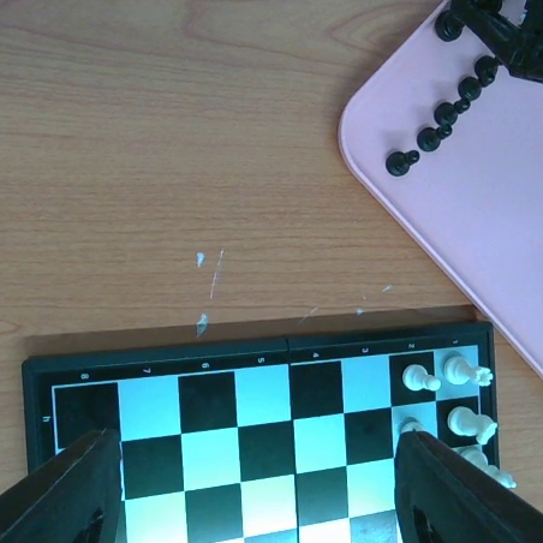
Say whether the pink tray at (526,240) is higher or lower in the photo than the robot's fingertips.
Higher.

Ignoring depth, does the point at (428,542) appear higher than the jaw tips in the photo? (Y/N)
N.

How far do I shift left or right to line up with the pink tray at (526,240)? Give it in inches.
7 inches to the right.

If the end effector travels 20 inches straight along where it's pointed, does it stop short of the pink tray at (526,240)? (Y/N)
N.

